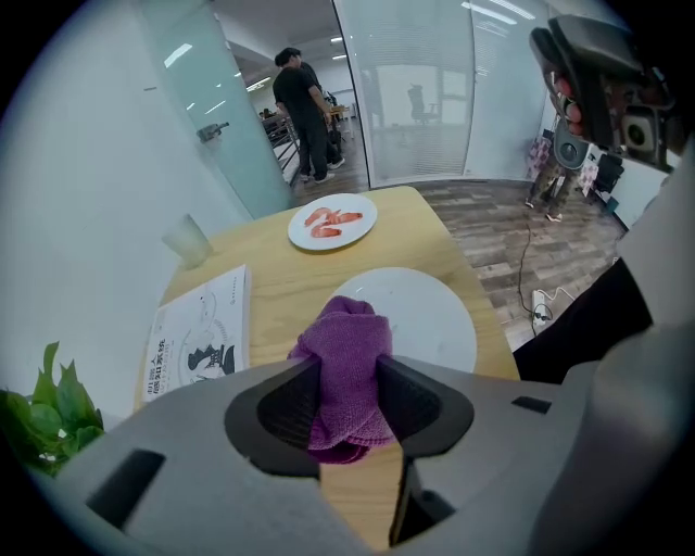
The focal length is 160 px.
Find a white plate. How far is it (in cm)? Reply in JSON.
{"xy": [345, 201], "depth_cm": 29.2}
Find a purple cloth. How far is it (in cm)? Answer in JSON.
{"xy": [349, 337], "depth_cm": 9.6}
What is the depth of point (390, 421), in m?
0.075
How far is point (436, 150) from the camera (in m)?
1.368
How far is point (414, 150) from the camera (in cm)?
139.5
